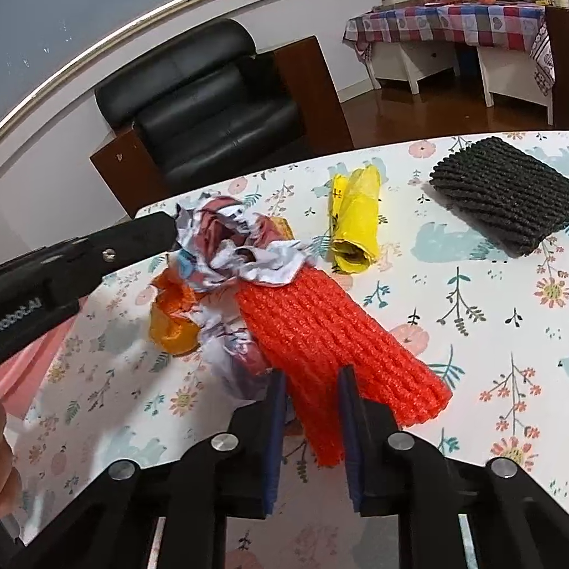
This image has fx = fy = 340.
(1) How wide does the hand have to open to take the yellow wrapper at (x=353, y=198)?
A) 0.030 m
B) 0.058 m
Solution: A) 0.030 m
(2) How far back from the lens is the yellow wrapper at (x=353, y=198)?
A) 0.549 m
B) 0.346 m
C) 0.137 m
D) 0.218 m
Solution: D) 0.218 m
